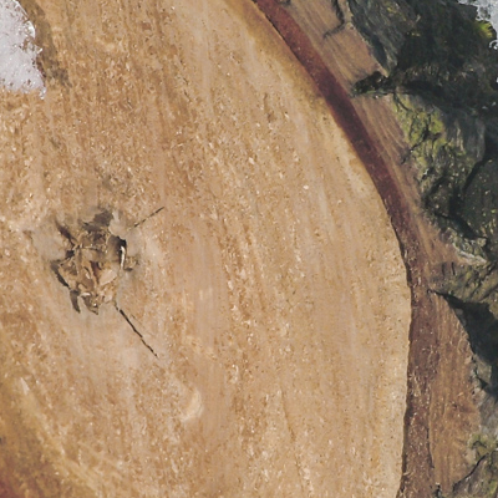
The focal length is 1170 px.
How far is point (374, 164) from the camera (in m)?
0.238
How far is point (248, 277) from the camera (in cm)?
26.1
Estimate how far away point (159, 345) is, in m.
0.281
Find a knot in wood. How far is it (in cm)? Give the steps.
Location: (92, 262)
Edges: (90, 311), (100, 212)
Size in the image = √((100 - 90)² + (311 - 212)²) = 100 px
Real size ≈ 2.4 cm
Distance from the camera = focal length · real size / size in the image = 1170 · 2.4 / 100 = 28.1 cm
